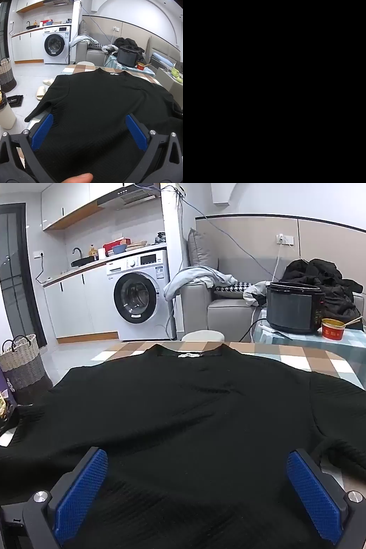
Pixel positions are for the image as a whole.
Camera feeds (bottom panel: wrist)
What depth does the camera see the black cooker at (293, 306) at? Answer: 0.8 meters or so.
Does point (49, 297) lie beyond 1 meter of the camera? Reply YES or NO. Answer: YES
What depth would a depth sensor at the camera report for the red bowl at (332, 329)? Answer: Approximately 0.8 meters.
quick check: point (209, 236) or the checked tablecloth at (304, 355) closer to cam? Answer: The checked tablecloth at (304, 355) is nearer.
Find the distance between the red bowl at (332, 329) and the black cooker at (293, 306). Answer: 0.2 meters
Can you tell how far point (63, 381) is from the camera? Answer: Point (63, 381) sits about 0.4 meters away.
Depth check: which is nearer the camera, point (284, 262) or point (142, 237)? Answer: Point (284, 262).
